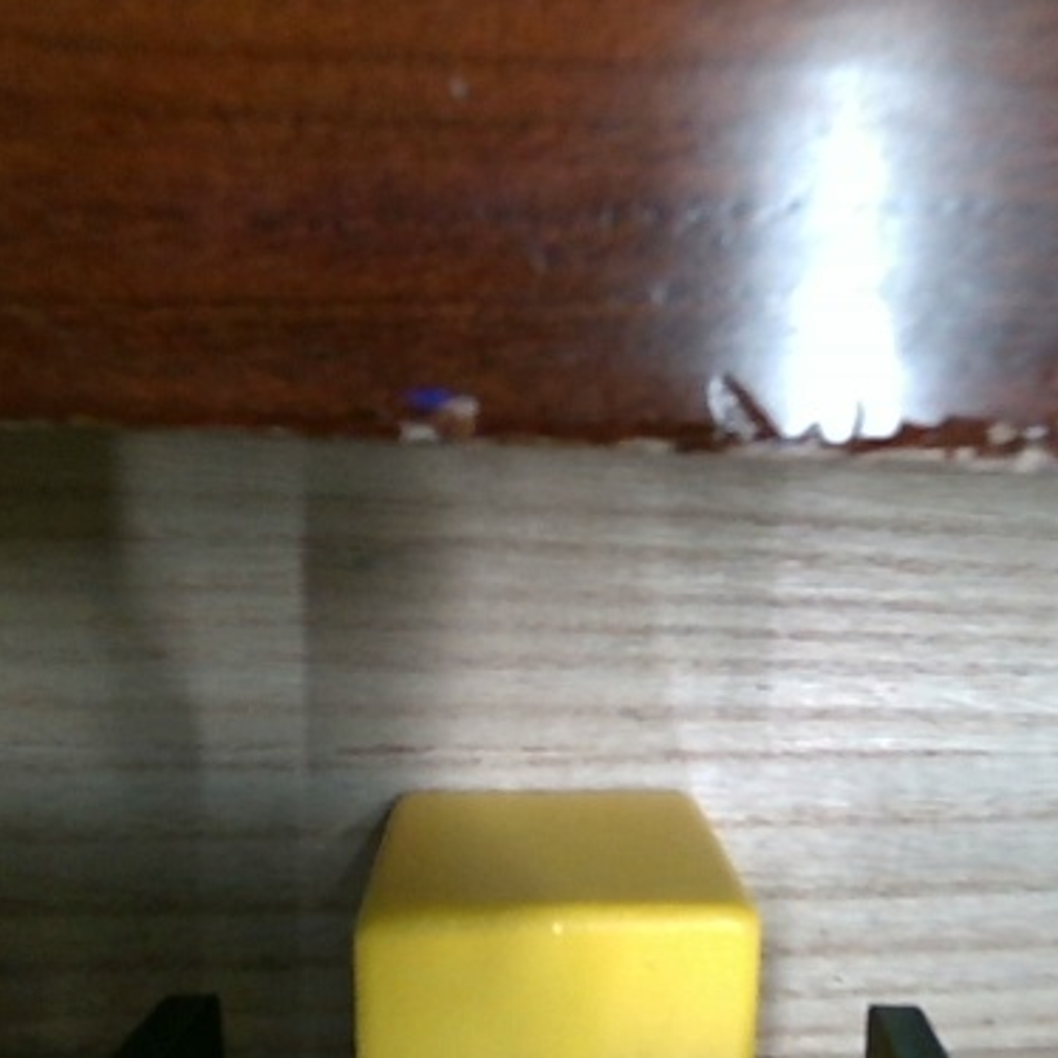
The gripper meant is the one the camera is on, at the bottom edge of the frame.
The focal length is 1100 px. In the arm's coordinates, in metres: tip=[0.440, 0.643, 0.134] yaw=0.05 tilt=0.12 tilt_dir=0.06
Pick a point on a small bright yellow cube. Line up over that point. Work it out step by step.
Small bright yellow cube: at (558, 1025)
Spot straight below the gripper: (554, 1030)
Gap right in the image ≈ -0.001 m
Gap up in the image ≈ 0.015 m
Image right, in the arm's axes = (cos(yaw), sin(yaw)) = (cos(0.05), sin(0.05)) = (0.999, 0.050)
Image up, in the arm's axes = (-sin(yaw), cos(yaw)) = (-0.050, 0.999)
Move = gap right * image right + gap up * image up = -0.001 * (0.999, 0.050) + 0.015 * (-0.050, 0.999) = (-0.002, 0.015) m
Goal = tip + move = (0.440, 0.643) + (-0.002, 0.015) = (0.438, 0.658) m
Distance to move = sqrt((-0.002)^2 + 0.015^2) = 0.015 m
Already lined up (within 0.02 m)? 0.015 < 0.02, so yes
